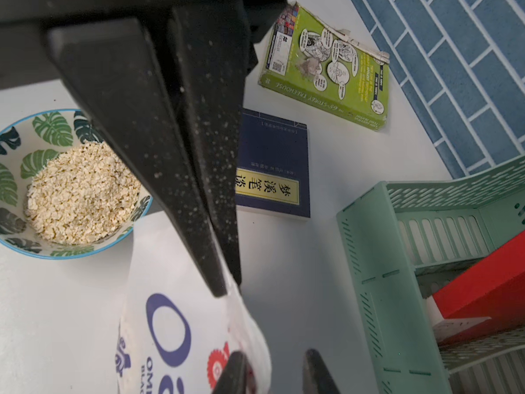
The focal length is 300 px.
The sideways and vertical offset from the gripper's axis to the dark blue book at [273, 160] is 0.5 cm to the right and 4.5 cm down.
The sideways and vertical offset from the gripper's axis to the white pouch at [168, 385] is 4.7 cm to the left and 4.7 cm down.
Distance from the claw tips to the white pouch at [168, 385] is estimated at 7.0 cm.
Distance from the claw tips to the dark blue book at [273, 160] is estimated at 29.3 cm.
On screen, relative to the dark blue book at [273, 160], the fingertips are lower.
